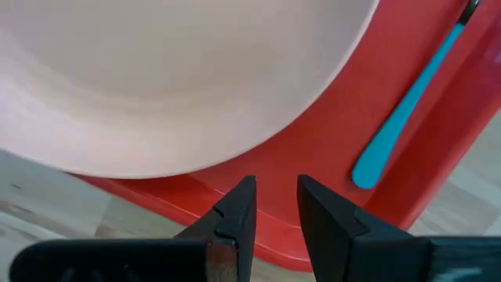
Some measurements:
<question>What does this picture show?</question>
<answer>A black gripper is positioned over a red tray-like container holding a blue-ended utensil, with a large white, rounded dish-like object at the upper left.</answer>
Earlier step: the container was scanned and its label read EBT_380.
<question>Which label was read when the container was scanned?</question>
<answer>EBT_380</answer>
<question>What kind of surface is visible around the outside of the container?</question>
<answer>A pale, greyish surface</answer>
<question>Is the plate seen at (181, 70) on the left or right of the gripper as seen in the photo?</question>
<answer>Left</answer>
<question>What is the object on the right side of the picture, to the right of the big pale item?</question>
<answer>It is a utensil with a light blue, rounded end and a dark section at the other end, possibly a small spatula.</answer>
<question>Tell me whether the jaws would still fall short of the plate seen at (181, 70) once pushed 10 cm along their axis.</question>
<answer>No</answer>
